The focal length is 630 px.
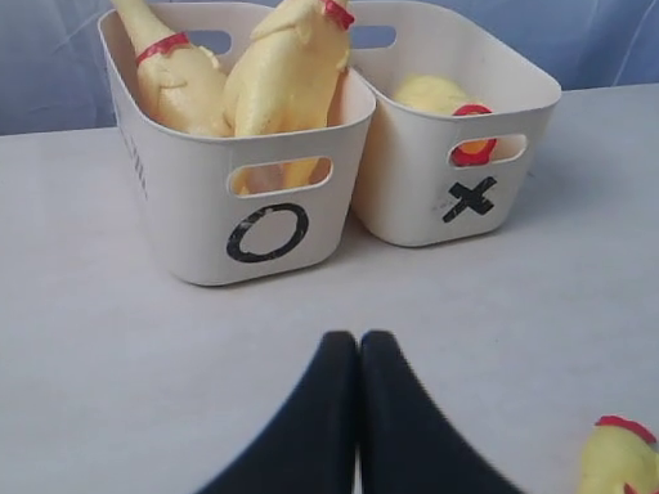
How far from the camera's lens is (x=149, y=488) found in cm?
38.4

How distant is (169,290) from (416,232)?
0.212m

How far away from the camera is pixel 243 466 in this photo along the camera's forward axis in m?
0.075

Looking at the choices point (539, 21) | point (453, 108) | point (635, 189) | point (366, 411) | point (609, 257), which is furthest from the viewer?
point (539, 21)

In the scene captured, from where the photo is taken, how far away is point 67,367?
441mm

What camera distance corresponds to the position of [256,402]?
1.429 ft

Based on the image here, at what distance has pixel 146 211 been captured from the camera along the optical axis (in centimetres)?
51.0

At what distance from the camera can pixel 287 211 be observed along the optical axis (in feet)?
1.561

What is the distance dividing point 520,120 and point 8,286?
0.414 meters

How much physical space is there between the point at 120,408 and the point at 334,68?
29.5 centimetres

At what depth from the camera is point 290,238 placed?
500mm

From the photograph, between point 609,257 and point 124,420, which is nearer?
point 124,420

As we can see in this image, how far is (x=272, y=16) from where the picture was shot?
0.474 meters

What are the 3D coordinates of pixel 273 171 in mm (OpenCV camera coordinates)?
(-42, -57, 474)

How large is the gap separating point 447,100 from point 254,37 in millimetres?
168

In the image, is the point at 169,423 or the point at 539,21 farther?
the point at 539,21

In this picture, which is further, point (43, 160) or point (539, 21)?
point (539, 21)

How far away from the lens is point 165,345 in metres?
0.463

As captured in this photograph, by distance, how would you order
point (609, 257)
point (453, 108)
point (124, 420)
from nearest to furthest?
point (124, 420), point (453, 108), point (609, 257)

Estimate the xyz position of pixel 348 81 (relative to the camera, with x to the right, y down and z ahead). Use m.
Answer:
(0.015, -0.137, 0.516)

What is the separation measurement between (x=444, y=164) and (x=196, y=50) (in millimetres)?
239

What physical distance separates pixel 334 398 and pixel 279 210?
38.5 cm

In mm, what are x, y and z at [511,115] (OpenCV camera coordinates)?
(144, -104, 490)
